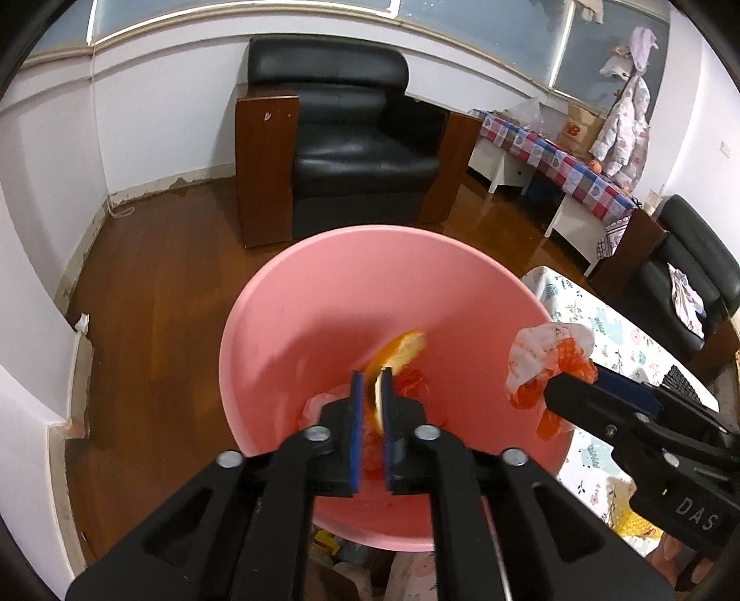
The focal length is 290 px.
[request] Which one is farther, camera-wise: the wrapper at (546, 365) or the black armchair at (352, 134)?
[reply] The black armchair
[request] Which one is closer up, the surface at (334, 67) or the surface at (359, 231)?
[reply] The surface at (359, 231)
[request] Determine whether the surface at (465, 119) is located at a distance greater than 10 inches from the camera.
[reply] Yes
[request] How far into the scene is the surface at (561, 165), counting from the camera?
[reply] 46.9 inches
